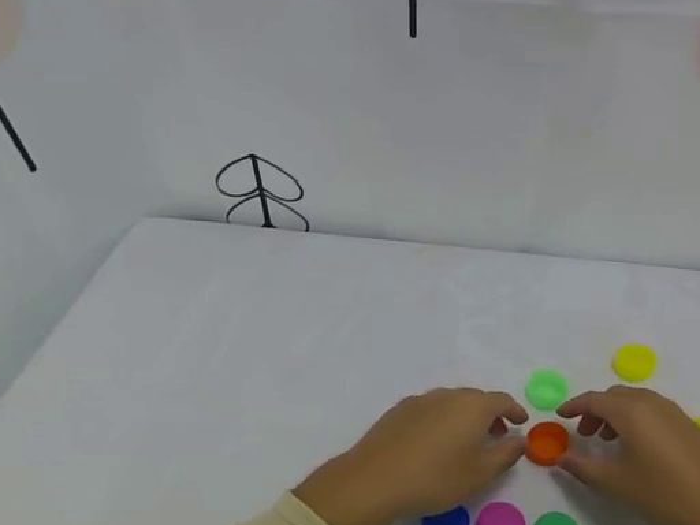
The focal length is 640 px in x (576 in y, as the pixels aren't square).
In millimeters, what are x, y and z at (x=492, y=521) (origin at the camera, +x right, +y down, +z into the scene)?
(95, 193, 421)

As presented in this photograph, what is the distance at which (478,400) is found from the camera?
41.2 cm

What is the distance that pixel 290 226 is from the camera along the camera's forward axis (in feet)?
2.27

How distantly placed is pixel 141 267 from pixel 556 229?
0.39 metres

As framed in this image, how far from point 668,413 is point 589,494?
0.10m

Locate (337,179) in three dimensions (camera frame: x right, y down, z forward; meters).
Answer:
(-0.010, -0.088, 0.618)

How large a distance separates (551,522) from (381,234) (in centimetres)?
34.1

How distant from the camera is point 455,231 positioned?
0.62 metres

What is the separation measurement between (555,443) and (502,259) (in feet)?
0.73

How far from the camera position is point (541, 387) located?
1.631ft

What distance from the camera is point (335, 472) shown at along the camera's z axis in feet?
1.19

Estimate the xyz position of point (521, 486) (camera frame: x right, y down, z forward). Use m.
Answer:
(0.121, 0.176, 0.443)

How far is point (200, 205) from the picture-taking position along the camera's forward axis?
0.68 metres

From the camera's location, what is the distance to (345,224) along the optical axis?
66.5 centimetres

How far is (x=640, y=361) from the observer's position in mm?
496

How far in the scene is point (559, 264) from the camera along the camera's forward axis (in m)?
0.61
